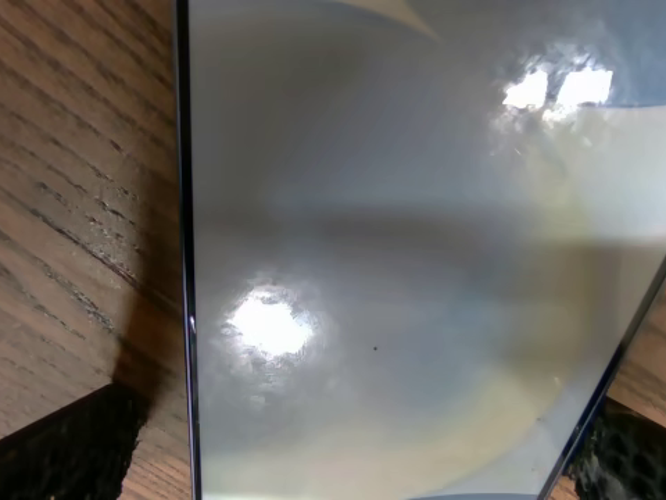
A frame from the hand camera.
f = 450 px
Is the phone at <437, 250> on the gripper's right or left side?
Right

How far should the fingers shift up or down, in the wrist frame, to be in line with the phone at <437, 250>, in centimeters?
Up: 3.8 cm

